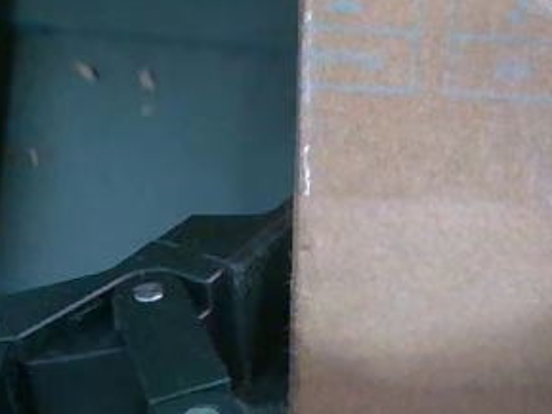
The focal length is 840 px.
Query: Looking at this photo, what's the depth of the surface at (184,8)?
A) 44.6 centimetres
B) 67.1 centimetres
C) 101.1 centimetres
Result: A
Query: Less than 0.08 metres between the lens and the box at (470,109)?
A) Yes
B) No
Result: B
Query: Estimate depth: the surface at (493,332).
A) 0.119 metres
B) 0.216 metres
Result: A
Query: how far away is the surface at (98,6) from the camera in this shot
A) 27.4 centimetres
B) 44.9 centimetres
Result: B
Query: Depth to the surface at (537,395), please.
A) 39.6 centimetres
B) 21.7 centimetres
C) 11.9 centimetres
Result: C
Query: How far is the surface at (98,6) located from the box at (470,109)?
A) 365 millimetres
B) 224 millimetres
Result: A
